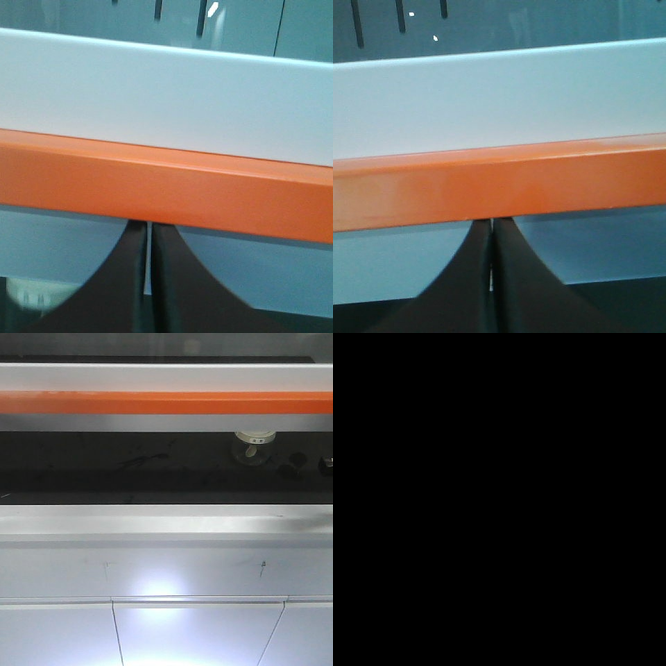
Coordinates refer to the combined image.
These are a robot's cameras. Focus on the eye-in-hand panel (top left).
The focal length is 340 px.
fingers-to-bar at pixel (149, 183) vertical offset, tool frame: Up by 2.3 cm
